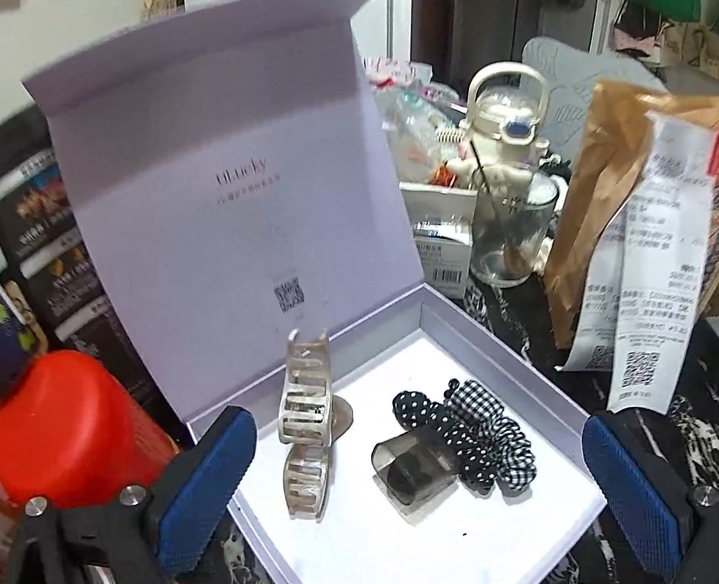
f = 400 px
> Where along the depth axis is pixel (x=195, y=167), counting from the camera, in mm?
approx. 224 mm
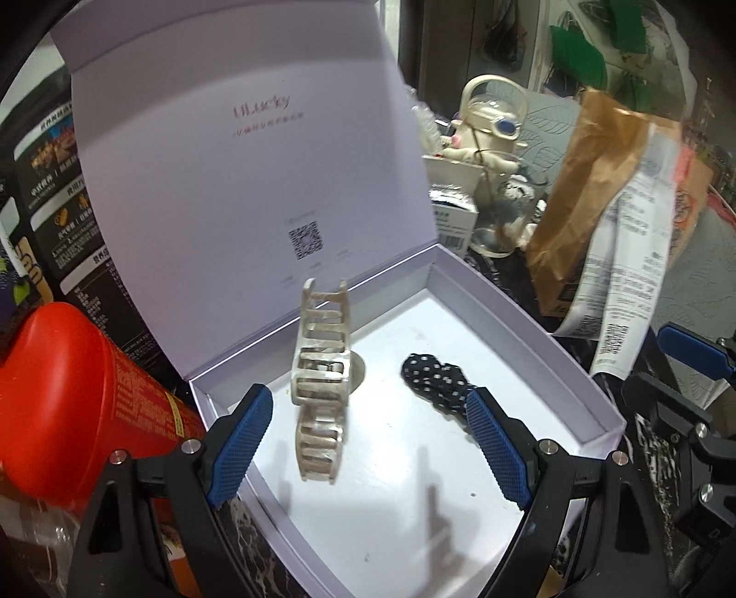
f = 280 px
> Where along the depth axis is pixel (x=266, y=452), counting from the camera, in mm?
approx. 177 mm
